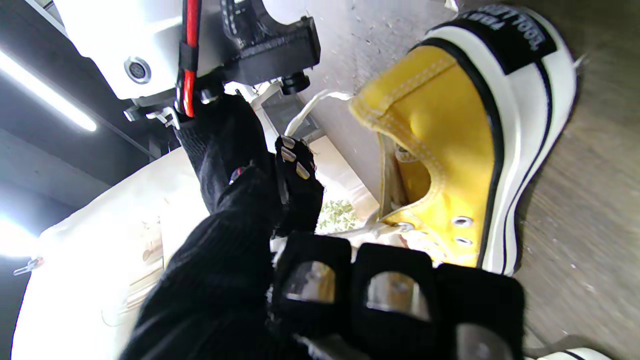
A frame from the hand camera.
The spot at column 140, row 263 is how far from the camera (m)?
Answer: Around 0.737m.
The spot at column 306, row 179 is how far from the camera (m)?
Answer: Around 0.202m.
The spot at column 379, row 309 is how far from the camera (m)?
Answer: Around 0.080m.
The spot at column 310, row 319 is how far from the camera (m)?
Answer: Around 0.084m.
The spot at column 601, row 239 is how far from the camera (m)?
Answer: Around 0.111m.
